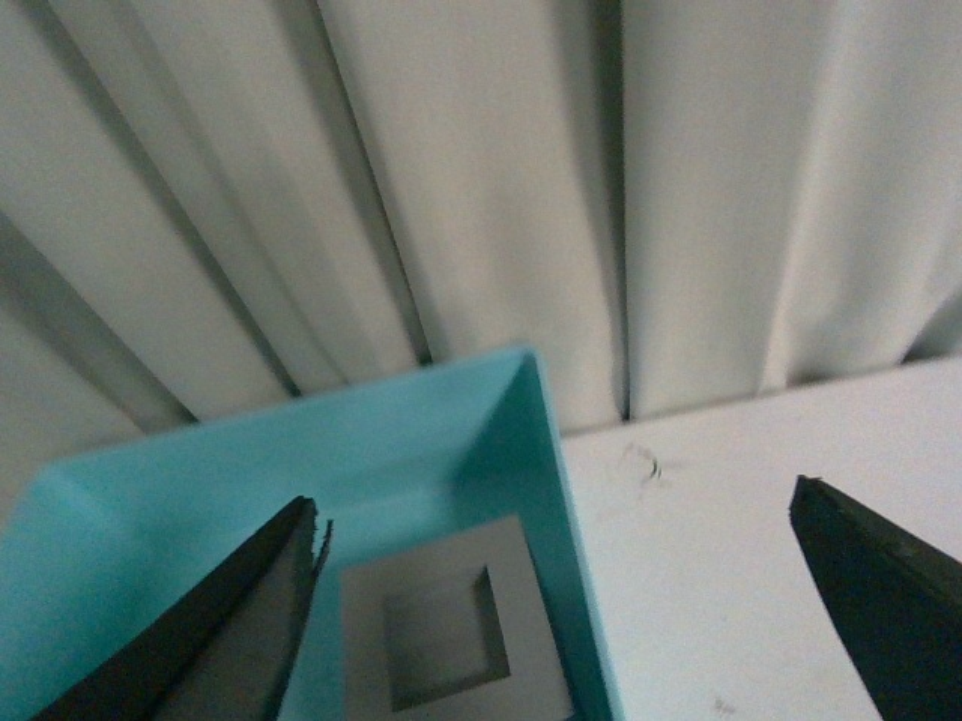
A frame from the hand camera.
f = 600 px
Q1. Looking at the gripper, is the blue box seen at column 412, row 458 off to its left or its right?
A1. left

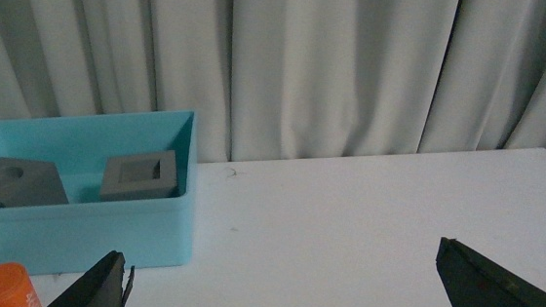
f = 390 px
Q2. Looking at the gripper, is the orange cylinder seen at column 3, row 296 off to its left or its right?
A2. left

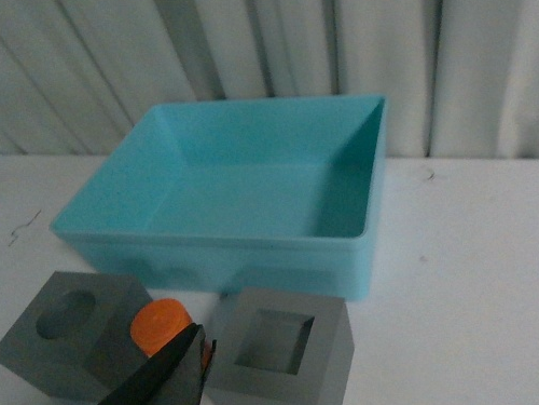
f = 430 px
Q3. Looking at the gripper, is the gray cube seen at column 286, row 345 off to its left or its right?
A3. left

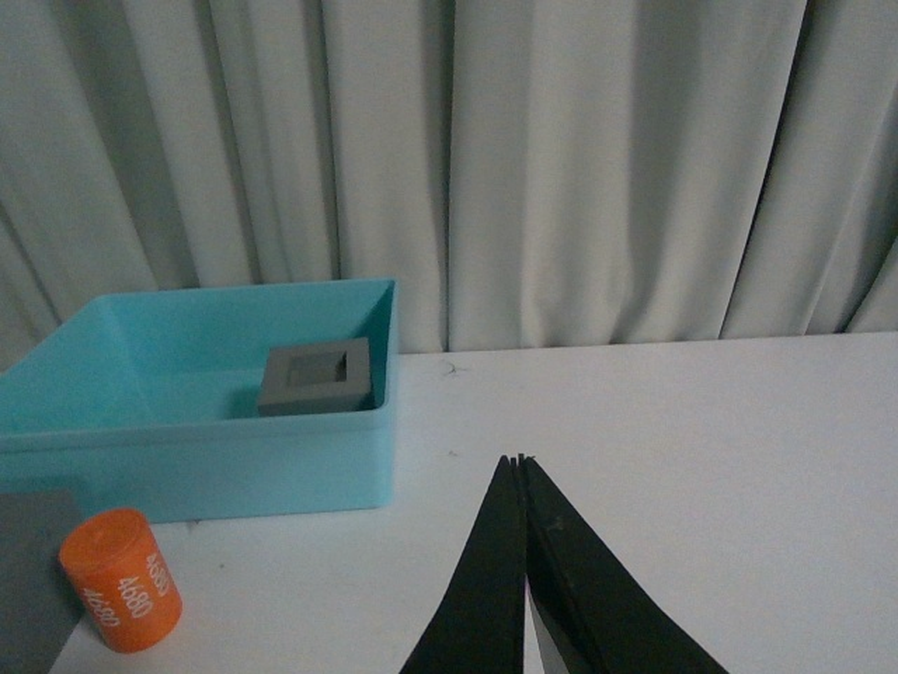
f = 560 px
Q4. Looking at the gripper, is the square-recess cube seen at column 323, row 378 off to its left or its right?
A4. left

